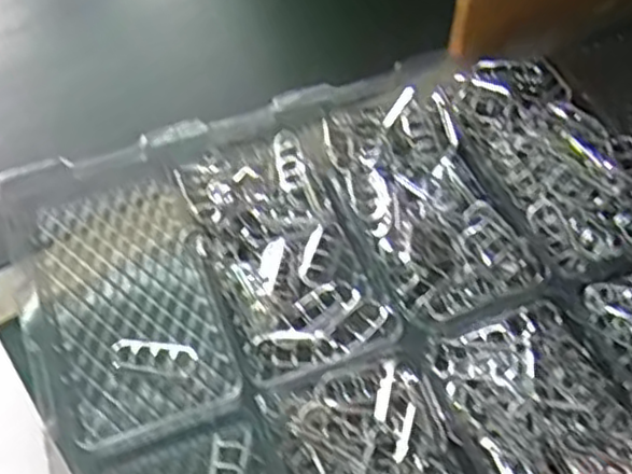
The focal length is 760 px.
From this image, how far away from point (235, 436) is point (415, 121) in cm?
26.5

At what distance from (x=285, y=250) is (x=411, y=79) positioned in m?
0.18

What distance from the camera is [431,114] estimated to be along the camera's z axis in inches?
22.31

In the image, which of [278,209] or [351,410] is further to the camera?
[278,209]

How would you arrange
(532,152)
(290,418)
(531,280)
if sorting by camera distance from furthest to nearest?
(532,152) → (531,280) → (290,418)

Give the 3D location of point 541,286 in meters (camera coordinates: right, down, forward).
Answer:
(0.142, 0.031, 0.481)

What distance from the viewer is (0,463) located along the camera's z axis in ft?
1.49

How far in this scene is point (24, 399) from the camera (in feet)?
1.55

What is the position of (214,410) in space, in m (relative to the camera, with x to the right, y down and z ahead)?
(-0.060, 0.104, 0.456)

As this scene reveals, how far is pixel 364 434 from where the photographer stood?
43.9 cm

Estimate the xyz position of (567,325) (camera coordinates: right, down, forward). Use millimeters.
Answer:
(156, 55, 470)

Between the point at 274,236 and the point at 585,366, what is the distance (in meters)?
0.21

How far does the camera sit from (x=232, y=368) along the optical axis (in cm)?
47.4

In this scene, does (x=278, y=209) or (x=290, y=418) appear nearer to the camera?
(x=290, y=418)

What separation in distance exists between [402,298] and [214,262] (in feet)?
0.41

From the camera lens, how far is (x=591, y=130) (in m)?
0.54

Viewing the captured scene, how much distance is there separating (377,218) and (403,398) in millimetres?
129

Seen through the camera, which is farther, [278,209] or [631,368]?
[278,209]

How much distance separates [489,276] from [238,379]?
17.3 centimetres

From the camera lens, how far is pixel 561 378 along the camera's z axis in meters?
0.45

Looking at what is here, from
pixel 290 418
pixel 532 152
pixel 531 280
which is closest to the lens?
pixel 290 418

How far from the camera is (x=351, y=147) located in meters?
0.56

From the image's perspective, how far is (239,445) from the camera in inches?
17.53
